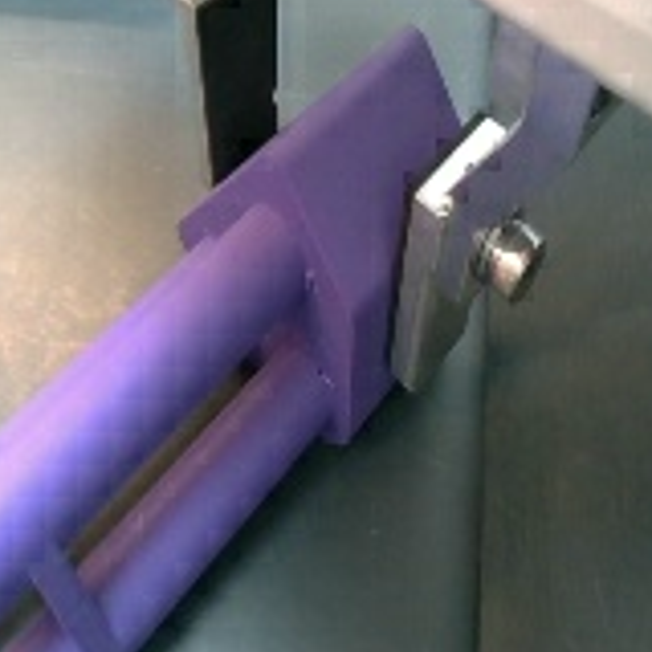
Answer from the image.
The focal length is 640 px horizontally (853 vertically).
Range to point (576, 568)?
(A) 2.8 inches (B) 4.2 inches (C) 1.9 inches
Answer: B
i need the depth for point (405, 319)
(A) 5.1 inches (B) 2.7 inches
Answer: A
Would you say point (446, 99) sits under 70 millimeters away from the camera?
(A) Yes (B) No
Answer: B
